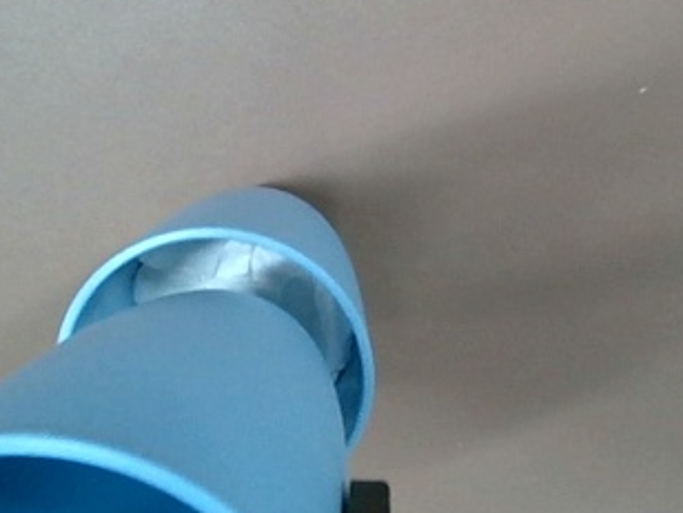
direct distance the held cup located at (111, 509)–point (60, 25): 6.9 inches.
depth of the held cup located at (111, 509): 7.4 inches.
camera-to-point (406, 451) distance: 13.4 inches.
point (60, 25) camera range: 11.6 inches.
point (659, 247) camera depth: 12.3 inches.
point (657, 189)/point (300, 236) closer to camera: Point (300, 236).
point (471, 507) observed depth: 13.6 inches.
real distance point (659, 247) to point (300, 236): 5.9 inches.
